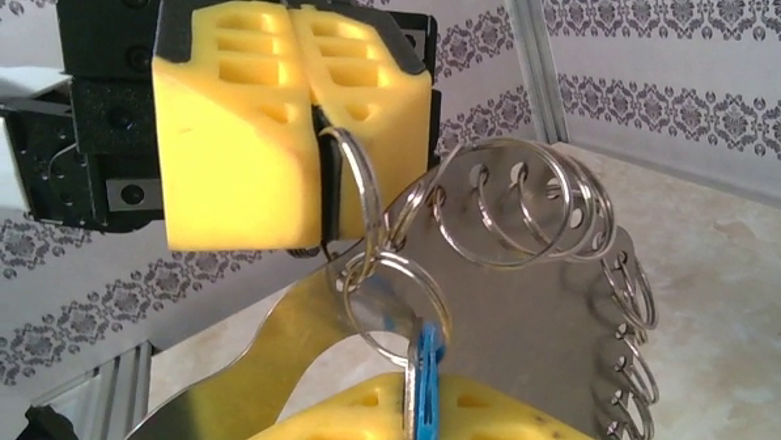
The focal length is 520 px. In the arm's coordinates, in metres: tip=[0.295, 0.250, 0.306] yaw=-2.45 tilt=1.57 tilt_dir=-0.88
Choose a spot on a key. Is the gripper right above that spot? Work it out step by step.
Key: pixel (425, 381)
Where the gripper would land: (422, 404)
Offset right in the image ≈ 0.006 m
Offset up in the image ≈ -0.012 m (as if seen from straight overhead; perspective puts the point's pixel above the landing spot)
Image right, in the arm's axes = (cos(yaw), sin(yaw)) = (cos(-2.45), sin(-2.45)) = (-0.770, -0.638)
Image up, in the arm's axes = (-sin(yaw), cos(yaw)) = (0.638, -0.770)
Move = offset right × image right + offset up × image up = 0.006 × (-0.770, -0.638) + (-0.012) × (0.638, -0.770) = (-0.012, 0.005) m
Goal = tip + move = (0.295, 0.250) + (-0.012, 0.005) = (0.283, 0.255) m
Length of the move = √((-0.012)² + 0.005²) = 0.013 m
Lined up (within 0.02 m)? 0.013 < 0.02, so yes
